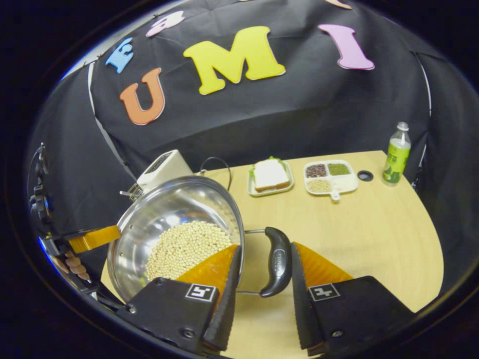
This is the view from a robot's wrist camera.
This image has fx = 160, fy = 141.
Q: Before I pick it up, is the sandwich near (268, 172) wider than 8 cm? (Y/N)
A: Y
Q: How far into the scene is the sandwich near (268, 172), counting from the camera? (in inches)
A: 20.9 in
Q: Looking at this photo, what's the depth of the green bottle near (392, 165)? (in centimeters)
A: 32.8 cm
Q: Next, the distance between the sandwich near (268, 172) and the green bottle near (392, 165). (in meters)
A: 0.392 m
